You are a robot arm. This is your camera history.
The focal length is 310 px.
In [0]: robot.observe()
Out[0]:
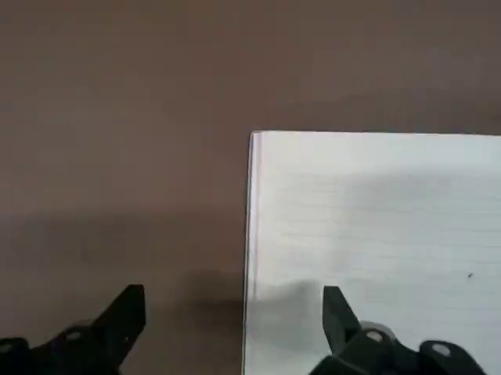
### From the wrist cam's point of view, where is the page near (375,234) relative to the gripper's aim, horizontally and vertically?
right by 7.7 cm, then up by 2.5 cm

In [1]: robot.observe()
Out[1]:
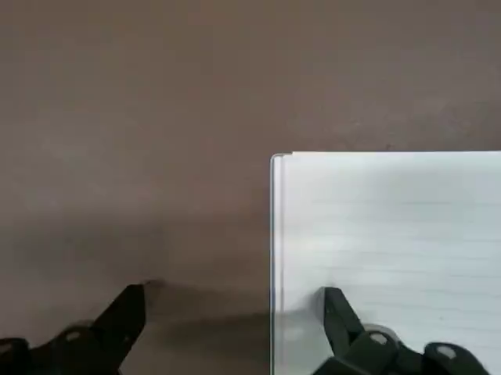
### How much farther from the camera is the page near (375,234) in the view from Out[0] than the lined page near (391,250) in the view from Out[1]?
2.3 cm

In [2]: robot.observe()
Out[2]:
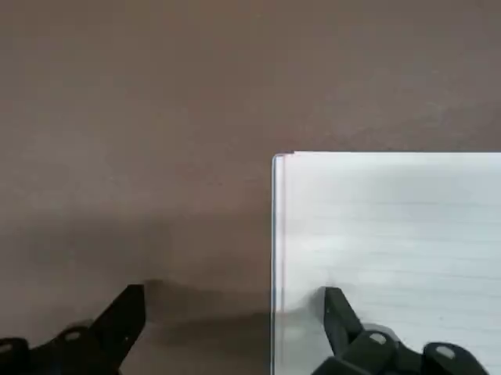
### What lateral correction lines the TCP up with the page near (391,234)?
right by 7.6 cm

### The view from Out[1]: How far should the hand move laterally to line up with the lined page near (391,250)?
right by 7.6 cm

